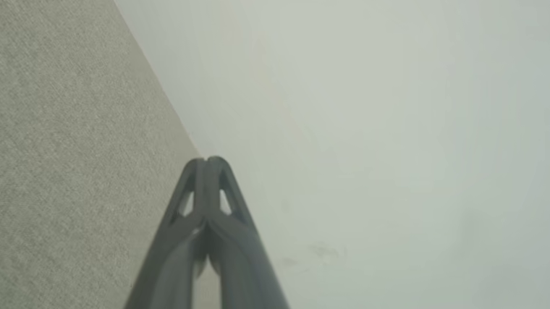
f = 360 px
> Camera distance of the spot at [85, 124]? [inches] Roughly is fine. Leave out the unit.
9
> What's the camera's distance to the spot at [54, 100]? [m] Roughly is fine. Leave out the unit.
0.21
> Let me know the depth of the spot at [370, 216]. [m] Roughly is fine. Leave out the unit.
0.85
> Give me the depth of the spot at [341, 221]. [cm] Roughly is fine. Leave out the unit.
85
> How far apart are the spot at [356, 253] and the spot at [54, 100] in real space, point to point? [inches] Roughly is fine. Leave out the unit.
33
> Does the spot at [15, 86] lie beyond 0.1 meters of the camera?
yes
